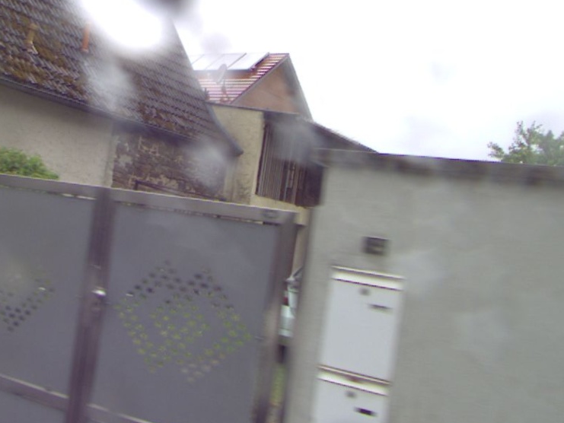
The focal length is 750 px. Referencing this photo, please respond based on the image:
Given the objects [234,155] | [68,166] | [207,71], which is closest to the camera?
[68,166]

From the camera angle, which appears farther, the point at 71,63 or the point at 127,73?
the point at 127,73

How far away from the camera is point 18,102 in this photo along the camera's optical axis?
12422 mm

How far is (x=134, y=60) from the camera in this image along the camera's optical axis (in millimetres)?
16613

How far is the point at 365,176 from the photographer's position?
78.2ft

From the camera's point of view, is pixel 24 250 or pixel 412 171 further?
pixel 412 171

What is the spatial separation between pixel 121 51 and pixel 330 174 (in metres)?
7.48

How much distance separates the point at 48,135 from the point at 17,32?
1.86 m

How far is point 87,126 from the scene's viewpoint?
14.0 m

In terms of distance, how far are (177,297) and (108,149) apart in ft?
37.8

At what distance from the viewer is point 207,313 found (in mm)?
3447

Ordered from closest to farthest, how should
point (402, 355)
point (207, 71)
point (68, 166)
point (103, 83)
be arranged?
point (402, 355), point (68, 166), point (103, 83), point (207, 71)

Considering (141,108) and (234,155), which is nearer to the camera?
(141,108)

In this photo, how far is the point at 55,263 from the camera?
3.76 m

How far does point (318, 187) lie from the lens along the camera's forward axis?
20970 millimetres

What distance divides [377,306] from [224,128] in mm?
15573

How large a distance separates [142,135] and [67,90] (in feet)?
8.35

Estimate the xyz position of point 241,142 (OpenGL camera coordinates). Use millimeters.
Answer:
(-990, 1591, -18153)

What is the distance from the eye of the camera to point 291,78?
3748cm

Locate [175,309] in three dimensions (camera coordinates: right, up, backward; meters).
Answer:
(-0.50, -0.44, -3.50)

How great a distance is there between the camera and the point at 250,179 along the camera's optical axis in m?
17.9

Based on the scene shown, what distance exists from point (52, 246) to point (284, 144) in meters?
15.3

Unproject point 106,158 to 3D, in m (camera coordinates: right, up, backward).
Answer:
(-3.45, 1.01, -14.55)
